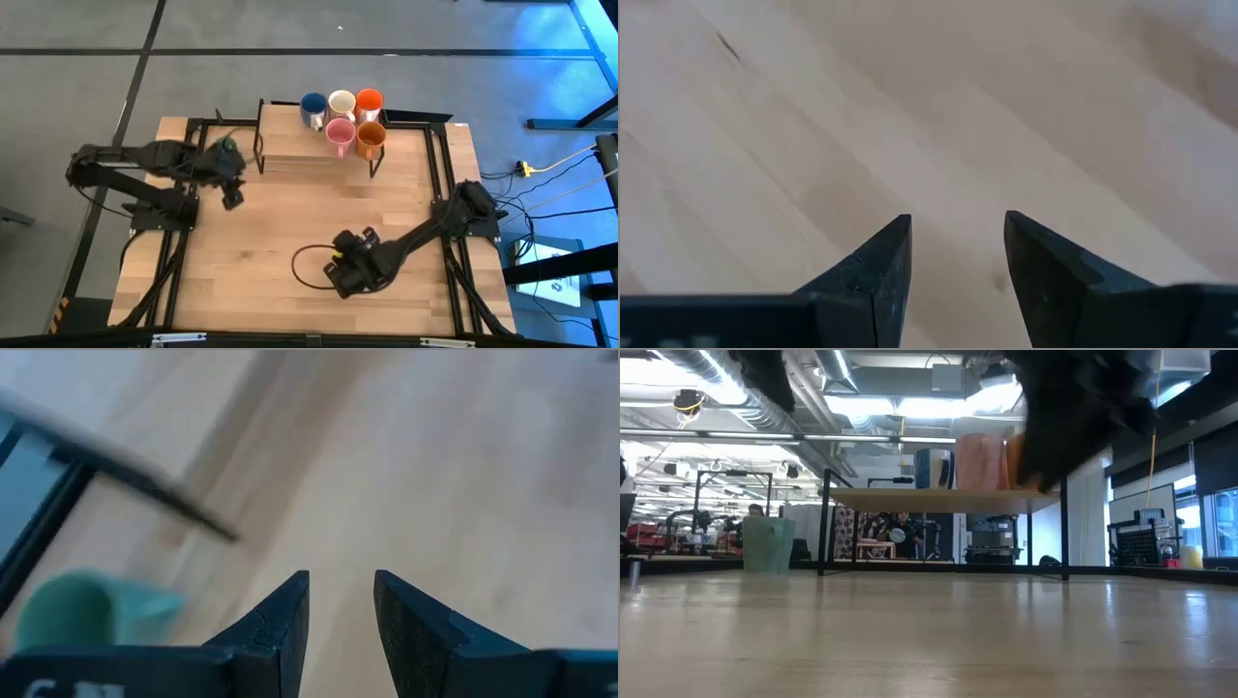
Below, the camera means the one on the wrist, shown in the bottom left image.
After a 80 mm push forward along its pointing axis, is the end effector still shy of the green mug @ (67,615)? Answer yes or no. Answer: Yes.
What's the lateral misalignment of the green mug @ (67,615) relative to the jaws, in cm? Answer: 24.0 cm to the left.
